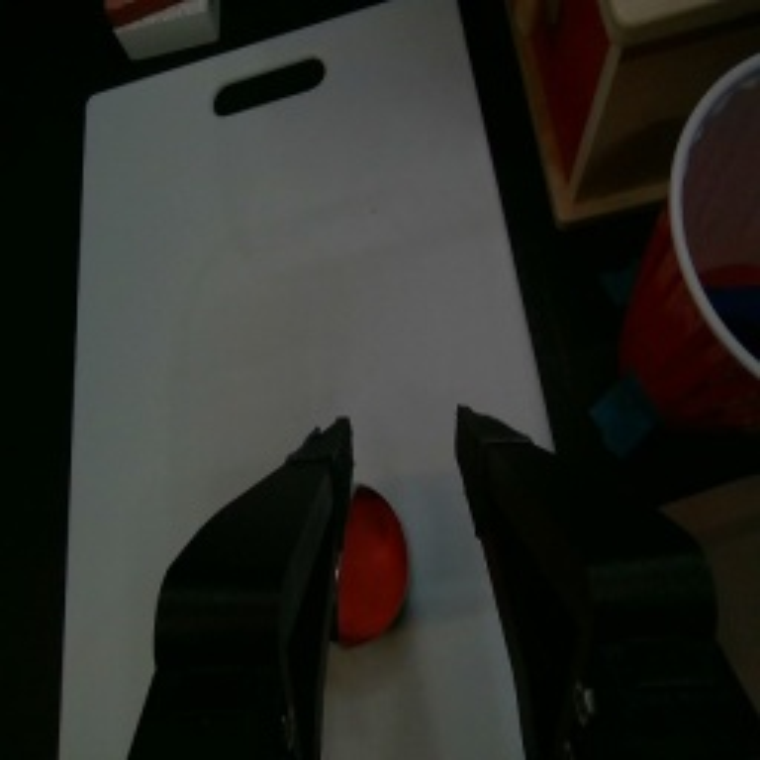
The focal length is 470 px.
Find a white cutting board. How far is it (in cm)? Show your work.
Pixel: (250, 280)
Edge pixels: (78, 372), (538, 391)
Apparent span = √((538 − 78)² + (391 − 372)²) = 460 px
Physical span ≈ 25.9 cm
Distance from the camera = focal length × physical span / apparent span = 470 × 25.9 / 460 = 26.5 cm
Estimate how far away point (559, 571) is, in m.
0.08
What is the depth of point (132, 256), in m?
0.29
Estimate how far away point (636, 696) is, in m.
0.07
